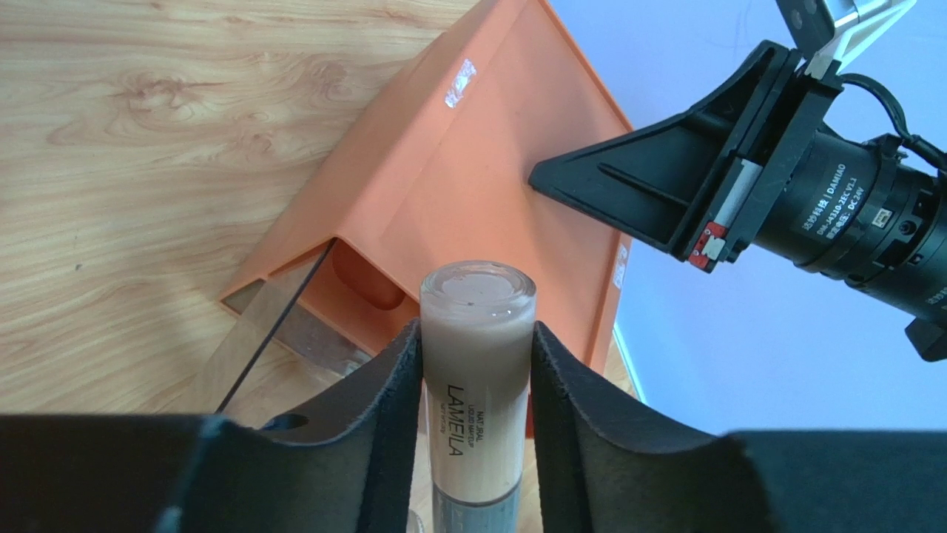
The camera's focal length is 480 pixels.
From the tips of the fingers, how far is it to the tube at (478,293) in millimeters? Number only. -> 24
